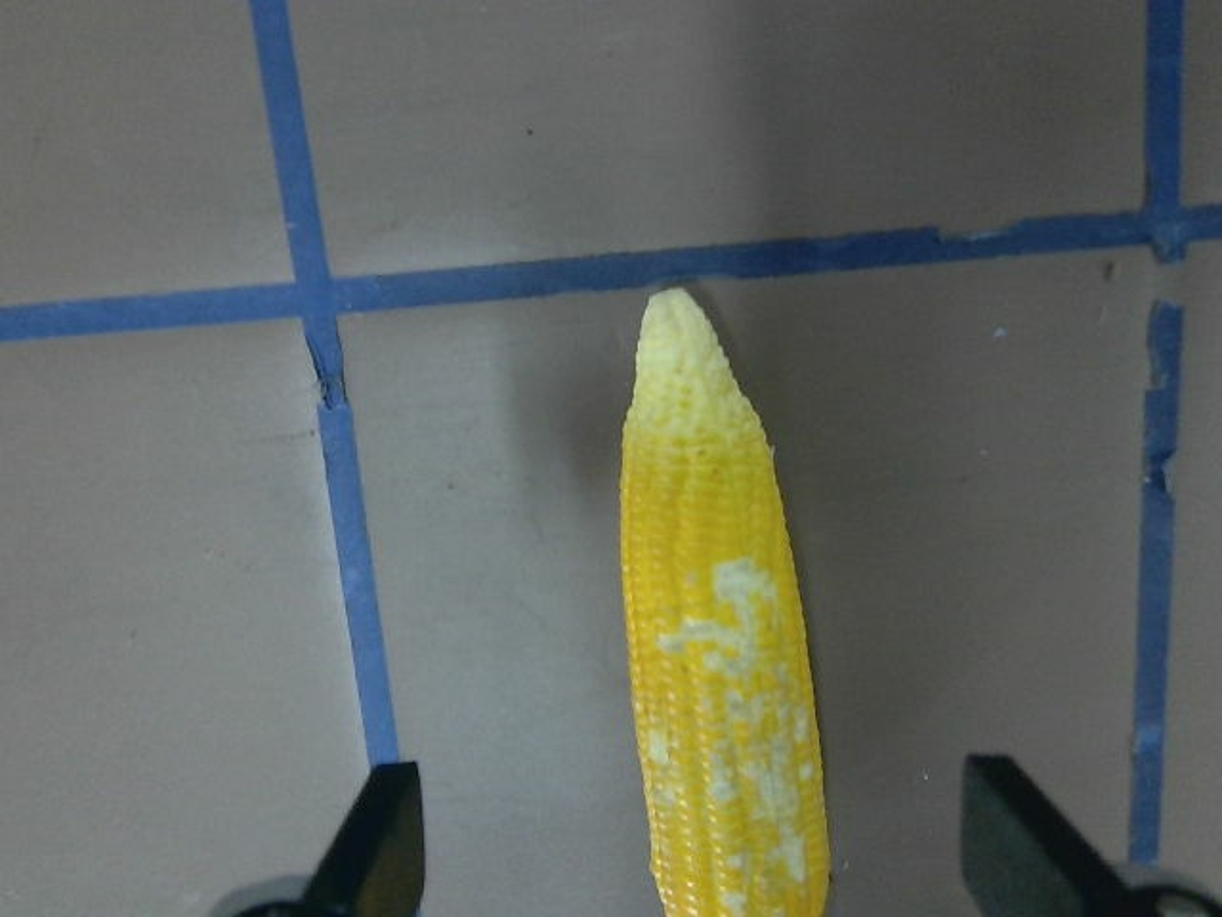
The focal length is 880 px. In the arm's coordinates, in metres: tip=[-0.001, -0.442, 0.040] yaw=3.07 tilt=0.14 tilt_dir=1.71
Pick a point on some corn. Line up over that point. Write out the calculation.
Corn: pixel (722, 692)
Spot straight below the gripper: (666, 678)
Error right in the image: about 0.012 m
Error up in the image: about -0.002 m
Image right, in the arm's axes = (cos(yaw), sin(yaw)) = (cos(3.07), sin(3.07)) = (-0.997, 0.072)
Image up, in the arm's axes = (-sin(yaw), cos(yaw)) = (-0.072, -0.997)
Move = error right * image right + error up * image up = 0.012 * (-0.997, 0.072) + (-0.002) * (-0.072, -0.997) = (-0.012, 0.003) m
Target = tip + move = (-0.001, -0.442) + (-0.012, 0.003) = (-0.013, -0.439) m
Length of the move = sqrt((-0.012)^2 + 0.003^2) = 0.012 m
Lined up before the move (within 0.02 m)? 0.012 < 0.02, so yes
